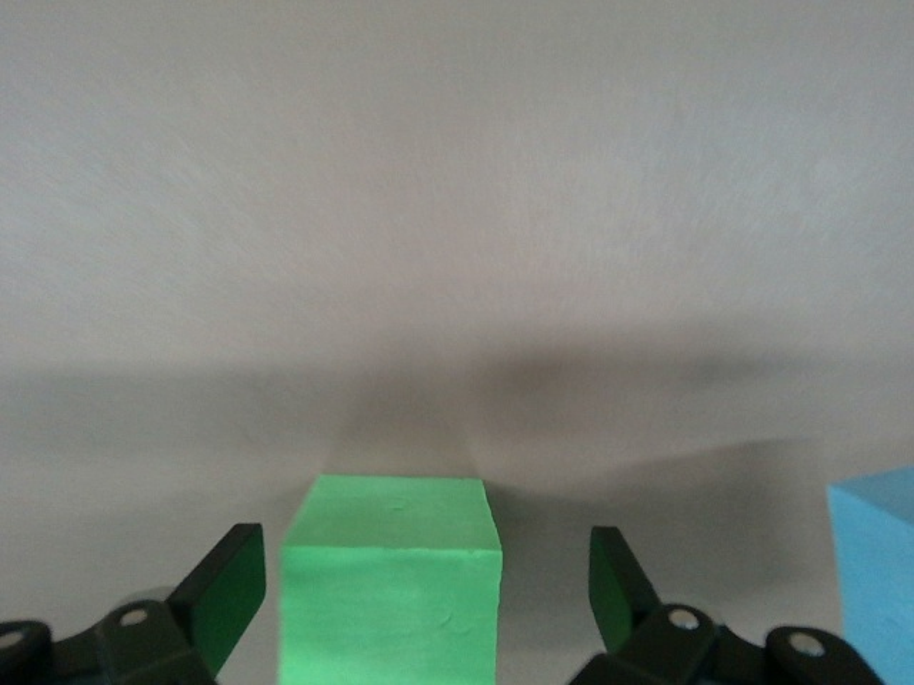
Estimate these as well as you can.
**From this vantage point, how far off is the green matte cube, in millimetres? Leave out the unit.**
141

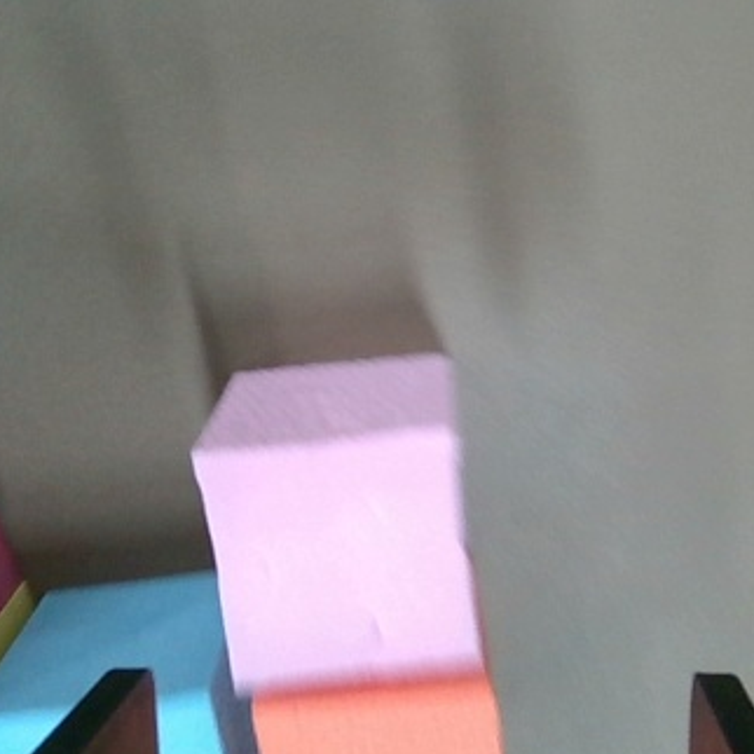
**From this vantage point, how far off is the pink cube seen at x=340, y=513, in millimetres? Leave out the unit.**
191

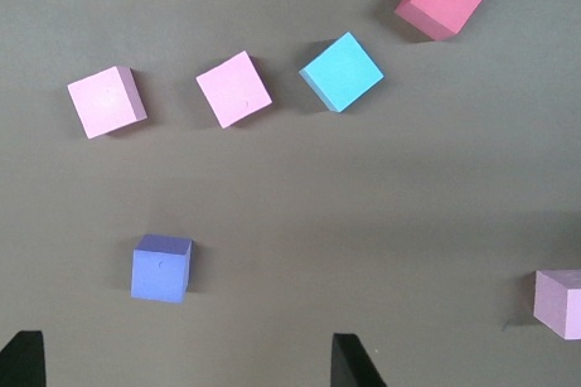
**From this vantage point, how far off is the purple cube, in millimetres? Leave out the unit.**
561

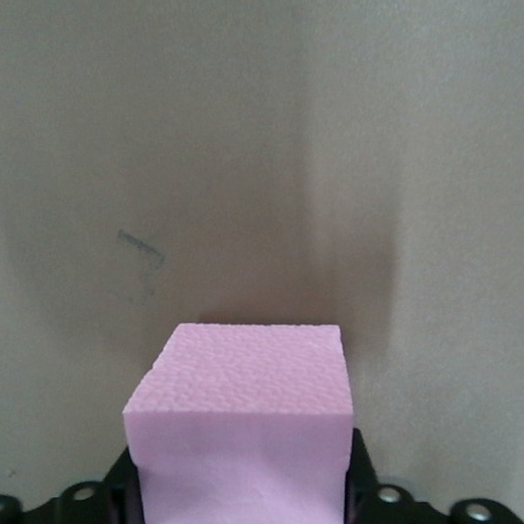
**From this vantage point, how far off is the pink block seen at x=239, y=442, in millimetres? Leave out the unit.**
118

